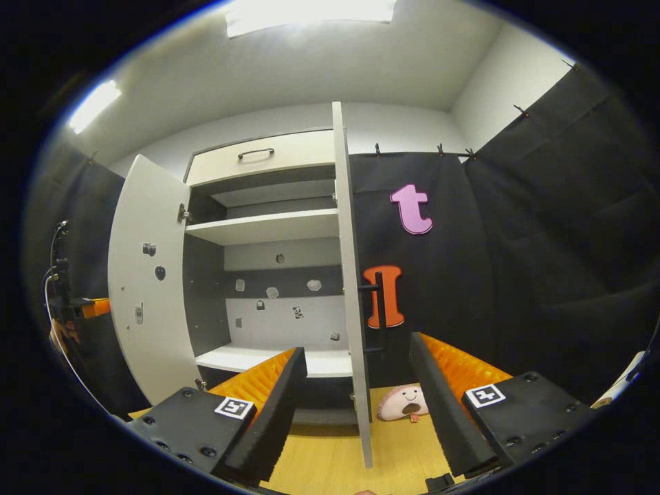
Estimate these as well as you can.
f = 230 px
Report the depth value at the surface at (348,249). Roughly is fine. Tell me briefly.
From the lens, the surface at (348,249) is about 7 inches away.
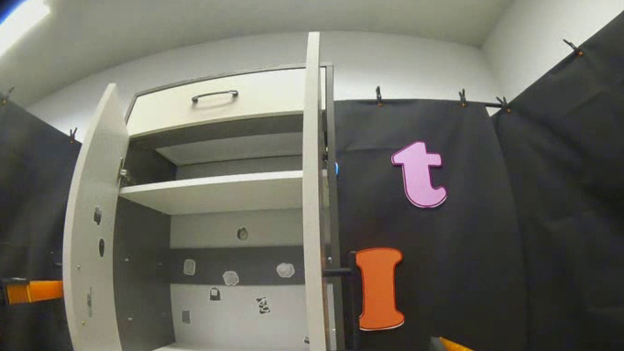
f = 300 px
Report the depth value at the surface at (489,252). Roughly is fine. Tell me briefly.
From the lens, the surface at (489,252) is about 20 inches away.
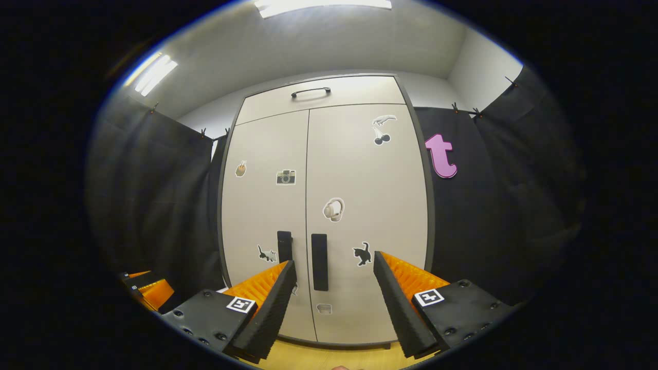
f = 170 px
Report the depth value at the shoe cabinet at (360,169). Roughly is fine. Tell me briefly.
From the lens, the shoe cabinet at (360,169) is about 13 inches away.
